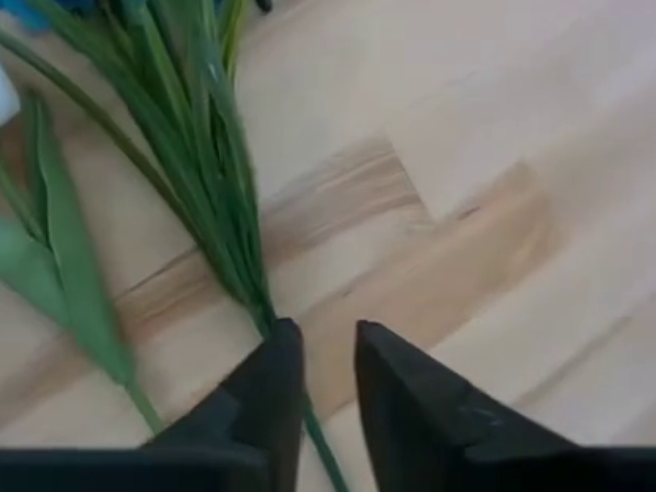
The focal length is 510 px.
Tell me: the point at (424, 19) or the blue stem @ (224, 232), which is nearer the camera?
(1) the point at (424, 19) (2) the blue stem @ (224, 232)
2
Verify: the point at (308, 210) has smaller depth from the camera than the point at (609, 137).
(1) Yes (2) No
1
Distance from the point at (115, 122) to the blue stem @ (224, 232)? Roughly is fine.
0.05 meters.
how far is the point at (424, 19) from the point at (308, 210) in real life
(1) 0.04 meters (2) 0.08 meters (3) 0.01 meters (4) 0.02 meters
2
